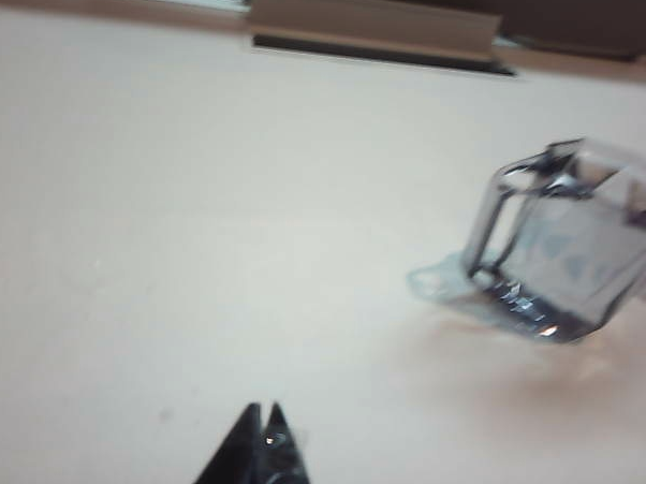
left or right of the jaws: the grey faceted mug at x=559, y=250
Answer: right
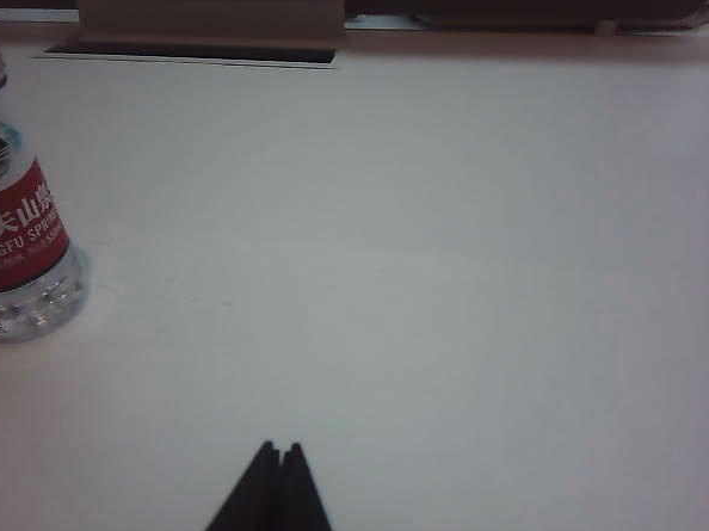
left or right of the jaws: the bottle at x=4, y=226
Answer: left
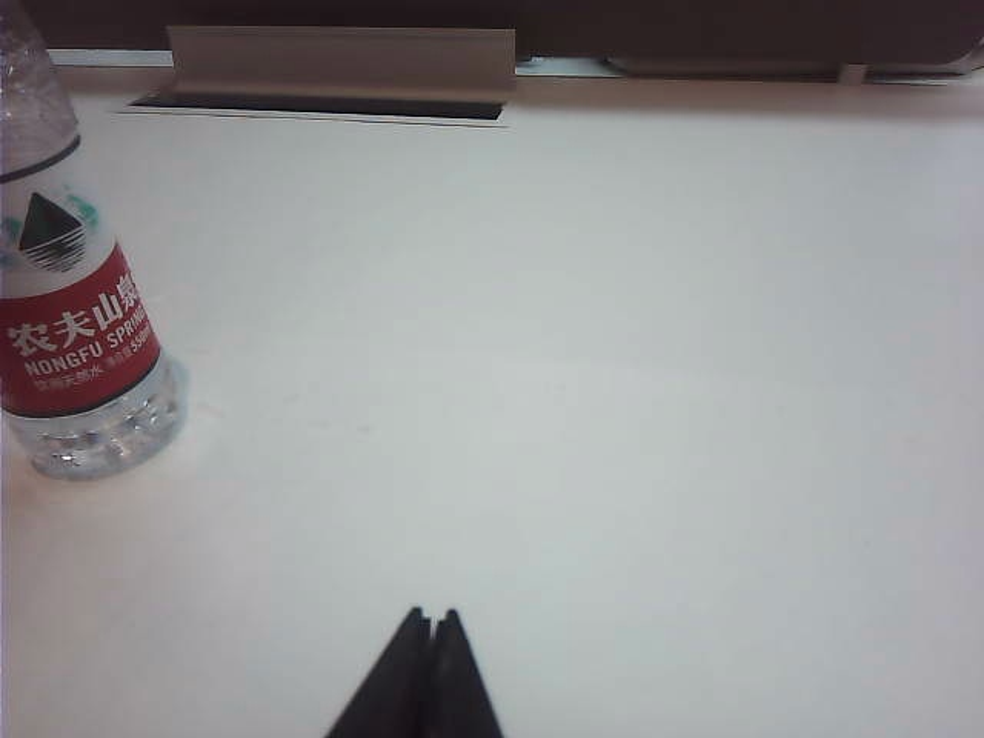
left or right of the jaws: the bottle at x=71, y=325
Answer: left
